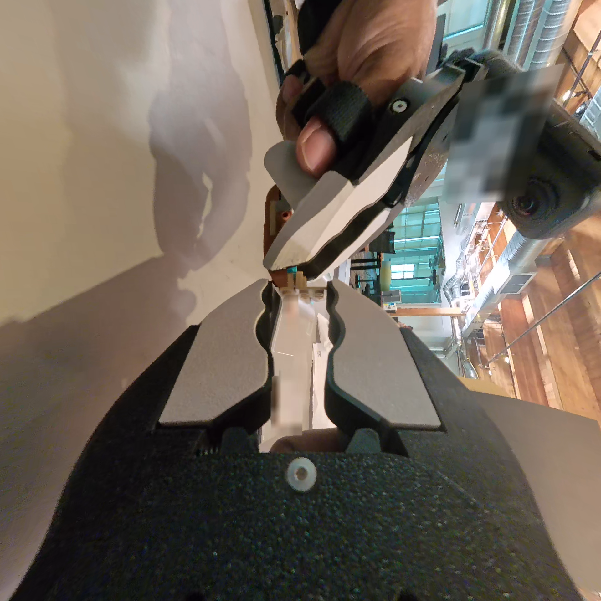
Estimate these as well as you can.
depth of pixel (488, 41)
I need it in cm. about 468.6 cm
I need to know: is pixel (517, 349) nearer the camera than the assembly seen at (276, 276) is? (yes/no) no
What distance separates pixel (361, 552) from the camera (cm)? about 4.1 cm
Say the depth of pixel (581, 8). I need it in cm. about 320.9 cm
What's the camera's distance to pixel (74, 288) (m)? about 0.112 m
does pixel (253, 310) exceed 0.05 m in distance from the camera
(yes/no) yes
